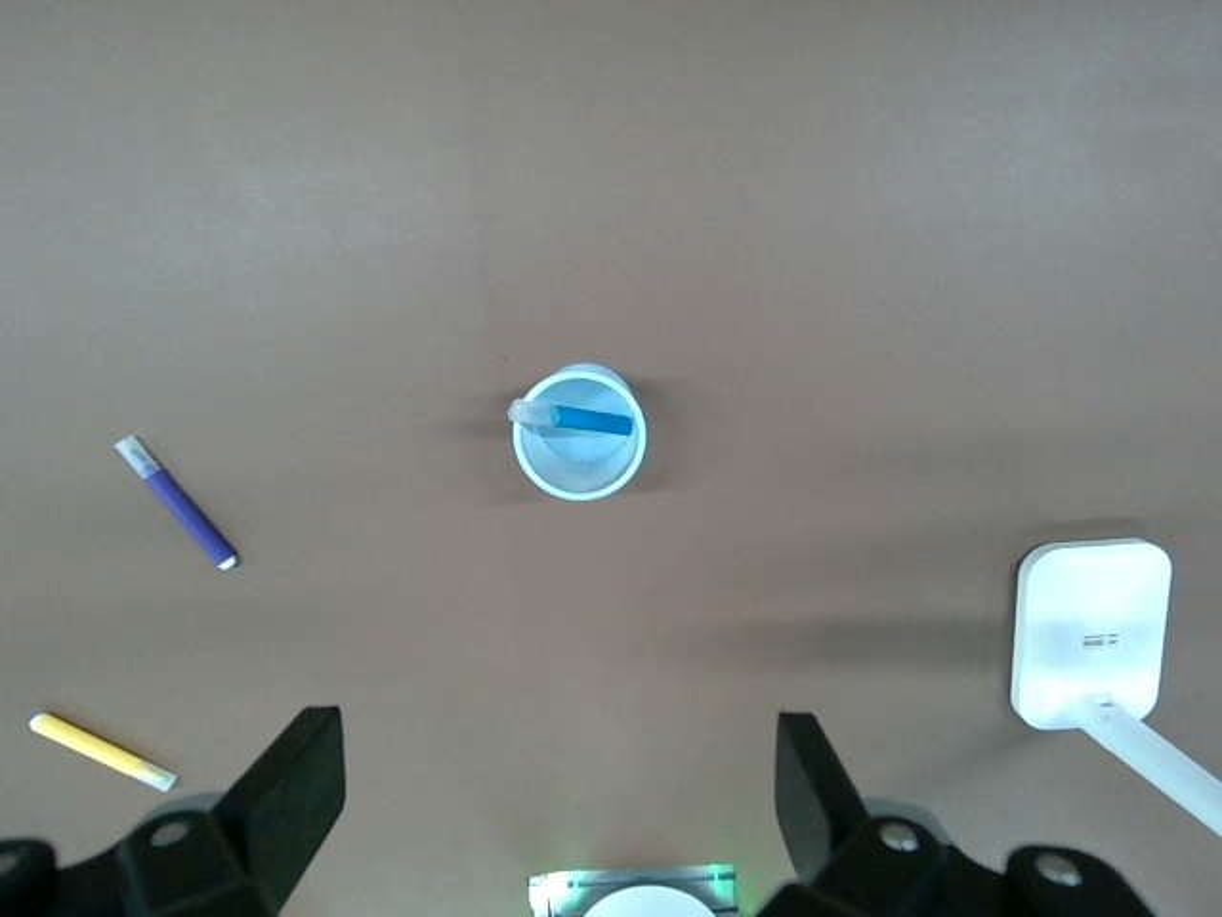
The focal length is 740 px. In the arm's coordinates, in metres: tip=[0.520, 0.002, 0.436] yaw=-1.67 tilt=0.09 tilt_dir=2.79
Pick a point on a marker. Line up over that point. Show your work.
Marker: pixel (583, 419)
Where the gripper would land: (608, 432)
Gap right in the picture: about -0.017 m
Gap up in the picture: about 0.012 m
Picture right, in the arm's axes = (cos(yaw), sin(yaw)) = (cos(-1.67), sin(-1.67)) = (-0.099, -0.995)
Picture up, in the arm's axes = (-sin(yaw), cos(yaw)) = (0.995, -0.099)
Move = gap right * picture right + gap up * picture up = -0.017 * (-0.099, -0.995) + 0.012 * (0.995, -0.099) = (0.014, 0.016) m
New position = tip + move = (0.520, 0.002) + (0.014, 0.016) = (0.534, 0.018) m
Length of the move = sqrt(0.014^2 + 0.016^2) = 0.021 m
Lined up already (within 0.02 m)? 0.021 >= 0.02, so no
